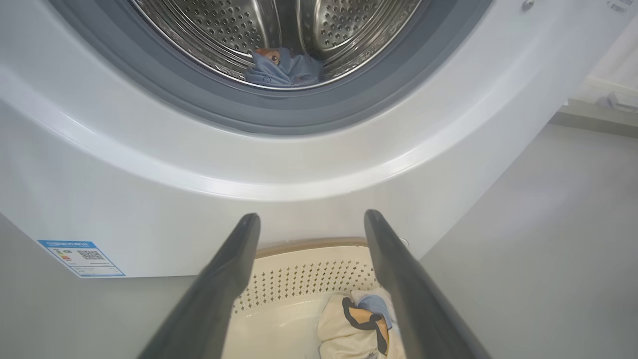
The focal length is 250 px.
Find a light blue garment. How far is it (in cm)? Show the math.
Location: (371, 303)
Edge pixels: (362, 297), (390, 317)
Size in pixels = sqrt((390 - 362)^2 + (317 - 297)^2) = 34 px
True size ≈ 4.2 cm
Depth = focal length * true size / size in pixels = 250 * 4.2 / 34 = 30.9 cm
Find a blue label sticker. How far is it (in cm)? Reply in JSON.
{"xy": [85, 260], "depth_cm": 33.0}
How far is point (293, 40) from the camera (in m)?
0.481
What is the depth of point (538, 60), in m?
0.206
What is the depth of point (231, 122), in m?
0.227
